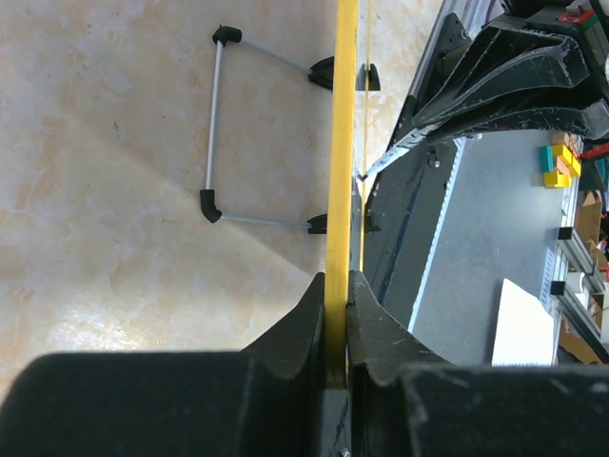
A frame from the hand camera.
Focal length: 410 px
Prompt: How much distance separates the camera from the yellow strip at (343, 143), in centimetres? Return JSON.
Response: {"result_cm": 11.3}

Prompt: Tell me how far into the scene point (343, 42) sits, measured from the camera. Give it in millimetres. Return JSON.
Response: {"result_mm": 115}

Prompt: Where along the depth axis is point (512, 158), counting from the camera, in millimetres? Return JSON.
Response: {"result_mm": 685}

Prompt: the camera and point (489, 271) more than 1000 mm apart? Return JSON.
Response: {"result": false}

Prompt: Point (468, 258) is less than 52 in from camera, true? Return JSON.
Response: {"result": true}

